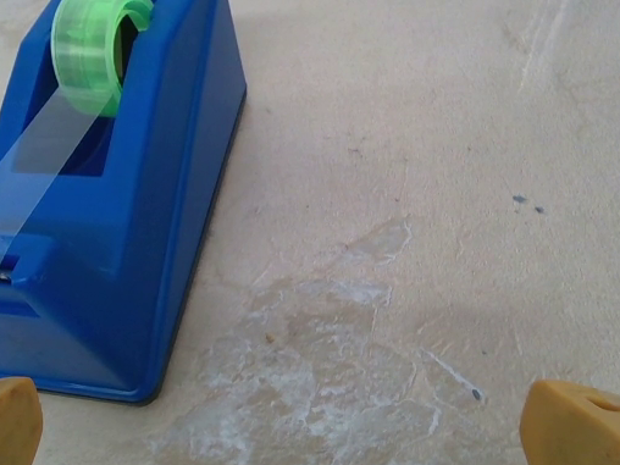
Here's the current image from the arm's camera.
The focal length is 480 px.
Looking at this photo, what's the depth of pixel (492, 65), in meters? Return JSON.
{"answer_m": 0.236}
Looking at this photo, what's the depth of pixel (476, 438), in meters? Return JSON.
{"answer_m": 0.140}
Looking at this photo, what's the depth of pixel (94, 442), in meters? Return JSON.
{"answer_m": 0.141}
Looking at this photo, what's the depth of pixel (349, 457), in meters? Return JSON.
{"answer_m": 0.138}
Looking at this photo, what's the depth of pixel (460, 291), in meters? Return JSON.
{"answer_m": 0.167}
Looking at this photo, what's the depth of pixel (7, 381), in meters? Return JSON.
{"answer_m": 0.085}
